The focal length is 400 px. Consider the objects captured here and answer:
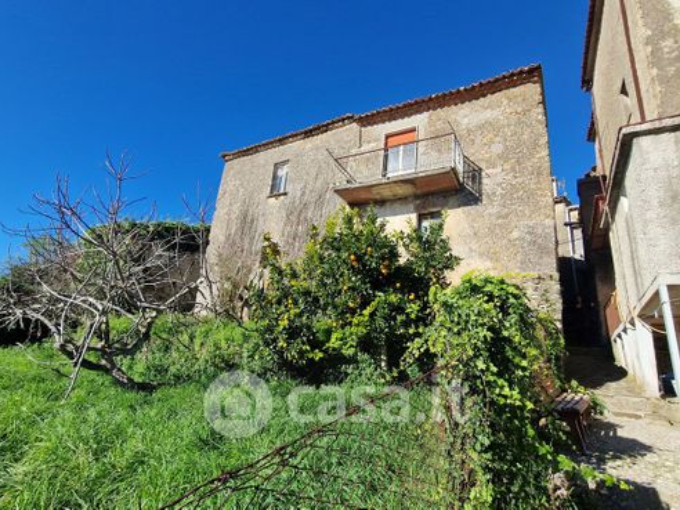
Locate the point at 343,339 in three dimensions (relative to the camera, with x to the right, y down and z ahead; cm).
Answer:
(6, 151, 710)

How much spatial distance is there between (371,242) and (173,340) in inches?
204

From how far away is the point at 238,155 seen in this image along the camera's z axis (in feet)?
51.1

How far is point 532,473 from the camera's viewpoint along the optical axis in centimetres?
299

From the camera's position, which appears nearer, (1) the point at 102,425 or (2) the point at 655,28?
(1) the point at 102,425

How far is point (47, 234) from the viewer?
19.3 ft

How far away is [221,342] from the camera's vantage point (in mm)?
8845

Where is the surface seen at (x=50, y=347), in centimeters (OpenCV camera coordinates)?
(-798, 255, 1085)

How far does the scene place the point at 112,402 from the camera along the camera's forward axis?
17.9 feet

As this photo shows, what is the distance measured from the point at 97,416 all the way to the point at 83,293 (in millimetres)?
2551

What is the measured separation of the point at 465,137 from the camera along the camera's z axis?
1059 cm

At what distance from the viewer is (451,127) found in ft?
35.5

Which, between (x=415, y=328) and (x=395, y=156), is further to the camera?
(x=395, y=156)

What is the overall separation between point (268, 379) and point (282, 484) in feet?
14.4

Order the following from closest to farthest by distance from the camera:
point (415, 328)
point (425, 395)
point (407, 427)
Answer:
point (407, 427), point (425, 395), point (415, 328)

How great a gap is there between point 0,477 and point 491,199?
9723 mm

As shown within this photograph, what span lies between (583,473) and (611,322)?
1059 centimetres

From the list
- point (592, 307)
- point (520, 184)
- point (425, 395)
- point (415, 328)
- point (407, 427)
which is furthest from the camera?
point (592, 307)

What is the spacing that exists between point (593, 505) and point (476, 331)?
6.13 ft

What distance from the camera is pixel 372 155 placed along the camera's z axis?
11.6 metres

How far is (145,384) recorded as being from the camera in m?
6.67

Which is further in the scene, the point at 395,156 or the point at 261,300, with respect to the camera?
the point at 395,156

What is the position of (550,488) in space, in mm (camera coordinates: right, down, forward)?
(1619, 1794, 3060)
